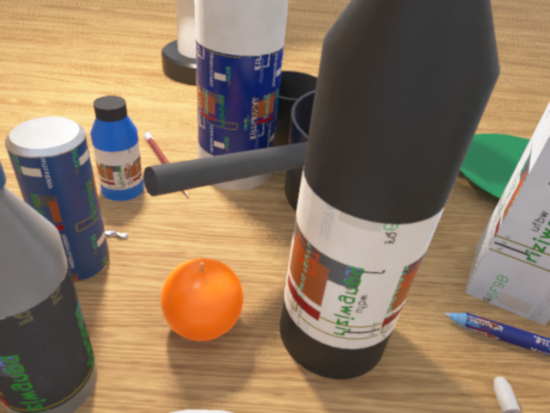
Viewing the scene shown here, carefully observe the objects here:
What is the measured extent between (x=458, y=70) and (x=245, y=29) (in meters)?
0.252

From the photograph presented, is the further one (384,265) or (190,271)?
(190,271)

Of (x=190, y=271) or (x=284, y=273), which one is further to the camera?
(x=284, y=273)

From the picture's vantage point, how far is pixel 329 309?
29.1 centimetres

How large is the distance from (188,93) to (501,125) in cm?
49.0

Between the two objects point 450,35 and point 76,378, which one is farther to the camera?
point 76,378

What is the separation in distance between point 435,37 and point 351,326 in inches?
7.31

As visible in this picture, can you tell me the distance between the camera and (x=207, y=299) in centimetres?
31.8

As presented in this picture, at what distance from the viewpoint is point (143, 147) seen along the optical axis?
561 millimetres

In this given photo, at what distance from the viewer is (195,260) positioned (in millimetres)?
345

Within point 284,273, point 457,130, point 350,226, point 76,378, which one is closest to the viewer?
point 457,130

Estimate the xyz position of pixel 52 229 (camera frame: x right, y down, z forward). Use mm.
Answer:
(-121, 12, 245)

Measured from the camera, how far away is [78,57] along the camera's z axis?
761 millimetres

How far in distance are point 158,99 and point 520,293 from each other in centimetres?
53.1

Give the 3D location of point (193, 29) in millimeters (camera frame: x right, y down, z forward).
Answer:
(-124, -270, 684)

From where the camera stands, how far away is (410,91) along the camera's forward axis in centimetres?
19.4

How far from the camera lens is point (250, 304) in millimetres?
385

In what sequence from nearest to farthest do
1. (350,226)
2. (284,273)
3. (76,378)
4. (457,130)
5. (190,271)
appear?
(457,130) → (350,226) → (76,378) → (190,271) → (284,273)

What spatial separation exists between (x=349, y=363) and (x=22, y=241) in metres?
0.227

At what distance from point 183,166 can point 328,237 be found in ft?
0.415

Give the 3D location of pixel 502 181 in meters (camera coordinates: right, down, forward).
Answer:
(0.287, -0.031, 0.565)

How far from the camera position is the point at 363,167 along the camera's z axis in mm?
223

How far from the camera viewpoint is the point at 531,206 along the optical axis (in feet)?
1.128
